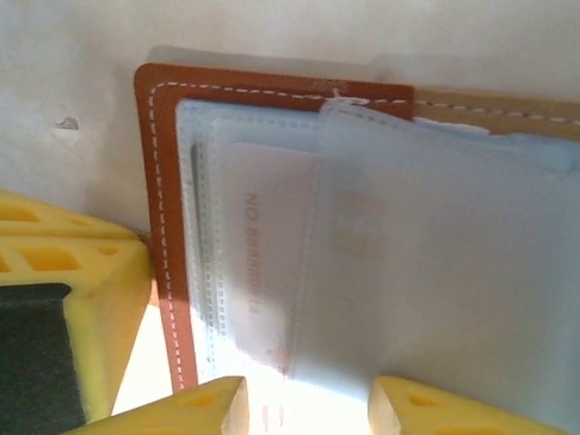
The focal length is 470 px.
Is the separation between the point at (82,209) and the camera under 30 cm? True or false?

True.

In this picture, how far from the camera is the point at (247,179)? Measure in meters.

Looks like 0.093 m.

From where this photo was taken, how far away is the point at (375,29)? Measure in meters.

0.078 m or so.

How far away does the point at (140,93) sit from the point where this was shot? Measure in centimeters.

10.0 cm from the camera.

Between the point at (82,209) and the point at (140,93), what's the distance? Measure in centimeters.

It comes to 4.3 cm.

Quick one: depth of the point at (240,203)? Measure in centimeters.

The point at (240,203) sits about 9.6 cm away.

